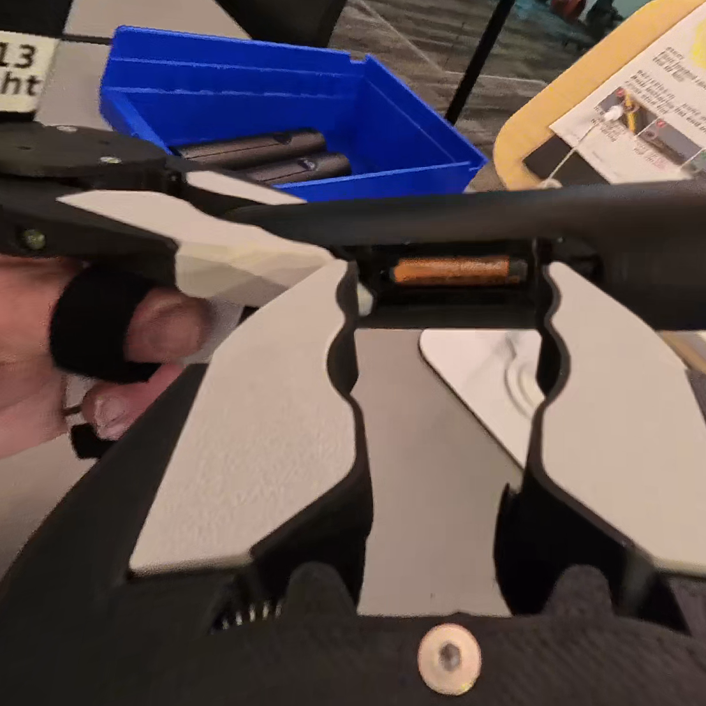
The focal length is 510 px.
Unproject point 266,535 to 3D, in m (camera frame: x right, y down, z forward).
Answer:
(-0.010, 0.022, 0.070)

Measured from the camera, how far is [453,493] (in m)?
0.378

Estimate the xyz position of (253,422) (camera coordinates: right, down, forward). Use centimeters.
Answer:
(-1.4, 1.0, 8.5)

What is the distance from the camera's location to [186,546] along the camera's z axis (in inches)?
2.77

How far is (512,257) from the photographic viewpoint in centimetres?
14.3

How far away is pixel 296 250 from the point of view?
0.156 meters

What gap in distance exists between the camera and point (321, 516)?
0.072 m

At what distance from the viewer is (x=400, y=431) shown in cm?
39.9

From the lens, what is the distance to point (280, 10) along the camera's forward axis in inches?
47.53

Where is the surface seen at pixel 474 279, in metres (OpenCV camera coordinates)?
(0.037, -0.022, 0.149)

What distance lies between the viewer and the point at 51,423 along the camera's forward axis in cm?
23.4

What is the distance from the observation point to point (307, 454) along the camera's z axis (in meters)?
0.079
